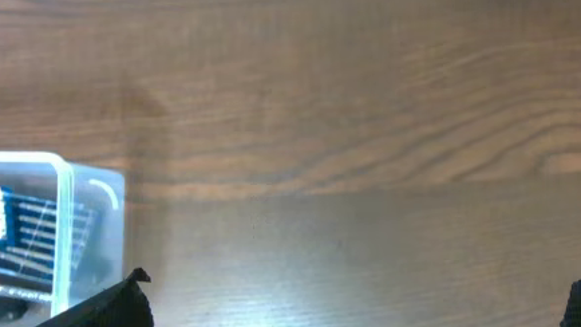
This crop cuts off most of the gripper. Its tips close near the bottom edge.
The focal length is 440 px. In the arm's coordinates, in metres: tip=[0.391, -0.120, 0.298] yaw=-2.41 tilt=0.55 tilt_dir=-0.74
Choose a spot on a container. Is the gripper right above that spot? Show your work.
Container: at (67, 196)
Spot straight below the gripper: (375, 233)
Gap right in the picture ≈ -0.230 m
Gap up in the picture ≈ 0.031 m
Picture right, in the arm's axes = (cos(yaw), sin(yaw)) = (cos(-2.41), sin(-2.41)) = (-0.744, -0.668)
Picture up, in the arm's axes = (-sin(yaw), cos(yaw)) = (0.668, -0.744)
Move = gap right × picture right + gap up × picture up = -0.230 × (-0.744, -0.668) + 0.031 × (0.668, -0.744) = (0.192, 0.131) m
Target = tip + move = (0.391, -0.120) + (0.192, 0.131) = (0.583, 0.011) m
Distance to move = √(0.192² + 0.131²) = 0.232 m
Lined up (within 0.02 m)? 0.232 ≥ 0.02, so no
